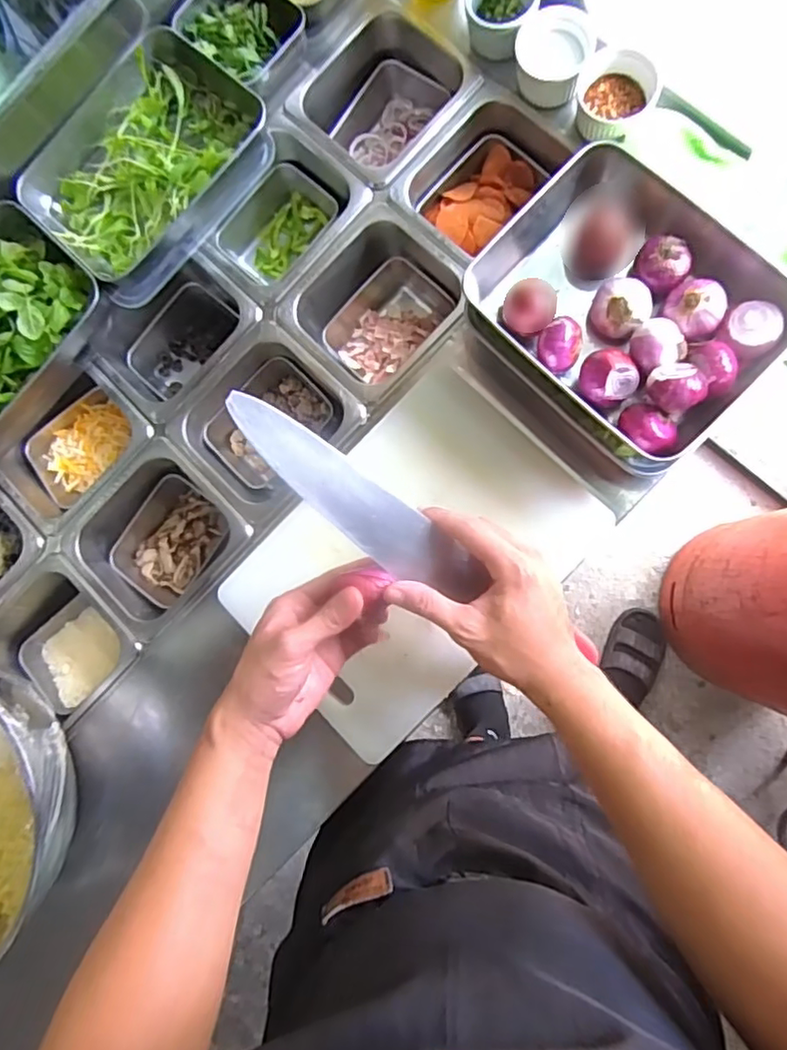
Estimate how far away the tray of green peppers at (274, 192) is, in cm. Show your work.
Edges: (329, 156), (223, 271)
True size ≈ 18.8 cm
Apparent size = sqrt((329 - 223)^2 + (271 - 156)^2) = 156 px
Focal length ≈ 600 px
Depth = focal length * true size / apparent size = 600 * 18.8 / 156 = 72.3 cm
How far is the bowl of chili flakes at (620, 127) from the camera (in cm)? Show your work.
Edges: (617, 48), (617, 140)
True size ≈ 9.4 cm
Apparent size = 140 - 48 = 92 px
Depth = focal length * true size / apparent size = 600 * 9.4 / 92 = 61.3 cm
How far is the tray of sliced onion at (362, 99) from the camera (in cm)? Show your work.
Edges: (433, 38), (328, 153)
True size ≈ 18.3 cm
Apparent size = sqrt((433 - 328)^2 + (153 - 38)^2) = 156 px
Depth = focal length * true size / apparent size = 600 * 18.3 / 156 = 70.4 cm
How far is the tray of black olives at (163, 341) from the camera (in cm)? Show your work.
Edges: (217, 269), (112, 383)
True size ≈ 18.7 cm
Apparent size = sqrt((217 - 112)^2 + (383 - 269)^2) = 155 px
Depth = focal length * true size / apparent size = 600 * 18.7 / 155 = 72.4 cm
